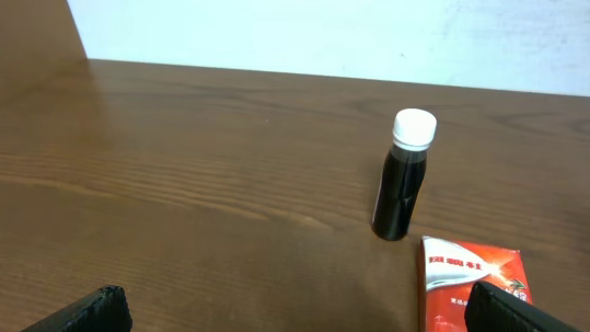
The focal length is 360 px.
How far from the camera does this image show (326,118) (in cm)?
49.0

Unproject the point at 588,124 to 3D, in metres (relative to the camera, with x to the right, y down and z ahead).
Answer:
(0.391, -0.055, 0.476)

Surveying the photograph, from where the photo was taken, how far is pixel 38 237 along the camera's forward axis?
317 millimetres

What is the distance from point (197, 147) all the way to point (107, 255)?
0.173 metres

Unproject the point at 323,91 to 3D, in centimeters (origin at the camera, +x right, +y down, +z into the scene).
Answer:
(4.4, -11.5, 55.6)

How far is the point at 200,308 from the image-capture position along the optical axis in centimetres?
26.2

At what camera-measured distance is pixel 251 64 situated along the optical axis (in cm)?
61.8

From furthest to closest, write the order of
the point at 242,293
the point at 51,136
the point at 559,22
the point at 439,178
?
the point at 559,22, the point at 51,136, the point at 439,178, the point at 242,293

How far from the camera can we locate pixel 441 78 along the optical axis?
565mm

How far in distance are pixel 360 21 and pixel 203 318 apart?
1.525ft

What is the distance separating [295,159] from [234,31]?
0.295 metres

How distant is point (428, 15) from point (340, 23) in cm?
12.6

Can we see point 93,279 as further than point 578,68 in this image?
No

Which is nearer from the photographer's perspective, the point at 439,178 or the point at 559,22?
the point at 439,178

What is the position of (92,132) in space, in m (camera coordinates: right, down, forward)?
(-0.269, -0.045, 0.466)

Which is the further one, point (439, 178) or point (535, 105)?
point (535, 105)

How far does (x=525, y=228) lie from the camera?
12.88 inches

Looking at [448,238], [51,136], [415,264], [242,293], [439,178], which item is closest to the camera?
[242,293]

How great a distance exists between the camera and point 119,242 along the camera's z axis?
1.027ft

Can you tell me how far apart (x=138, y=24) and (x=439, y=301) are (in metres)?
0.634

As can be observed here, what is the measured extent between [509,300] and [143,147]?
16.93 inches

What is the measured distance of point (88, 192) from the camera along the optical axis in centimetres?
36.8

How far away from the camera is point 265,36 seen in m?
0.584
